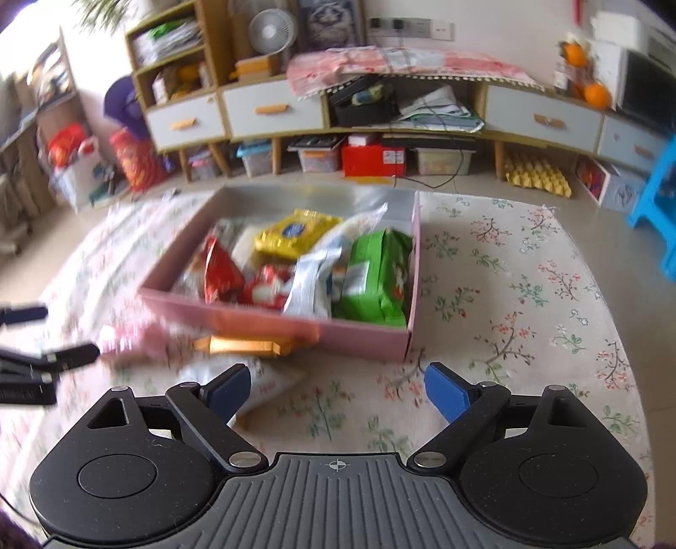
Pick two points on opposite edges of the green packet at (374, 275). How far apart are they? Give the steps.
Real size: about 5.1 cm
Endpoints: (346, 274), (407, 278)
Size in pixels = sqrt((407 - 346)^2 + (278 - 274)^2) = 61 px
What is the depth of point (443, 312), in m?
0.275
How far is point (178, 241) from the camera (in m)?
0.313
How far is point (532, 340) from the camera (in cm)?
24.1
